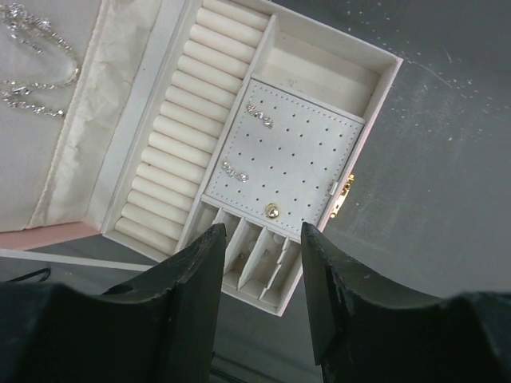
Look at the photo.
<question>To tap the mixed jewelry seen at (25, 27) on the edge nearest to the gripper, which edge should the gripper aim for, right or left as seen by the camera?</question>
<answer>right</answer>
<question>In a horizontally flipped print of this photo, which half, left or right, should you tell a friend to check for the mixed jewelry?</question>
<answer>right</answer>
